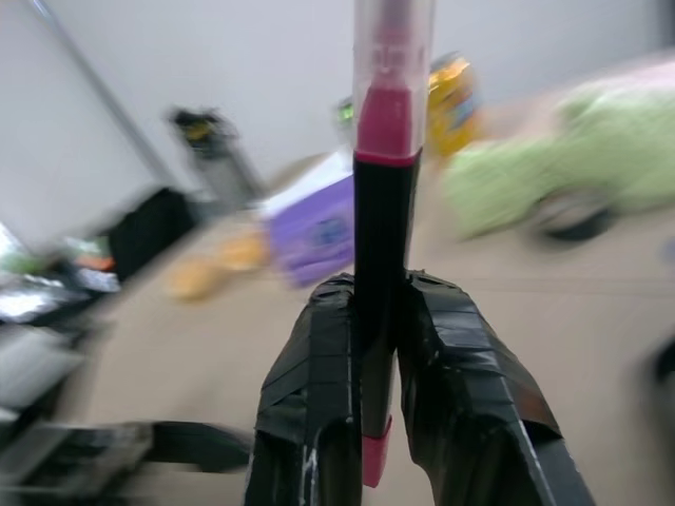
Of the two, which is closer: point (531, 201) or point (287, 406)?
point (287, 406)

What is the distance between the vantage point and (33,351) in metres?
0.17

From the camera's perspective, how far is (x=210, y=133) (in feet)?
2.25

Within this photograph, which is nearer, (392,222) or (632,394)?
(392,222)

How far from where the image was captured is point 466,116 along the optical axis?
40.2cm

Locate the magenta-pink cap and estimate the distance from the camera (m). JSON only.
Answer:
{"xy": [386, 127], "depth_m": 0.067}

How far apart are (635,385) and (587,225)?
0.12 meters

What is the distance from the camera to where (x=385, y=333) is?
0.271ft

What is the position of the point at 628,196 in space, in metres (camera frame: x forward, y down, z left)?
(0.261, -0.036, -0.188)

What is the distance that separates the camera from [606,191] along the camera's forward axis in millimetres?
266

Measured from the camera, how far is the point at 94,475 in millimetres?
187

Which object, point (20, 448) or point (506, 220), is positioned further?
point (506, 220)

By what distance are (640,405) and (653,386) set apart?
0.035 feet

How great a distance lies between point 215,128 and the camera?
0.69 metres

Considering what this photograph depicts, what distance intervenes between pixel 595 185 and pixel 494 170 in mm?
67

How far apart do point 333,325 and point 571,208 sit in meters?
0.26

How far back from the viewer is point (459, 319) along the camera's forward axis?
2.76 inches

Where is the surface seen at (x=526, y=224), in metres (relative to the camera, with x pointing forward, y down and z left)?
(0.303, -0.022, -0.143)
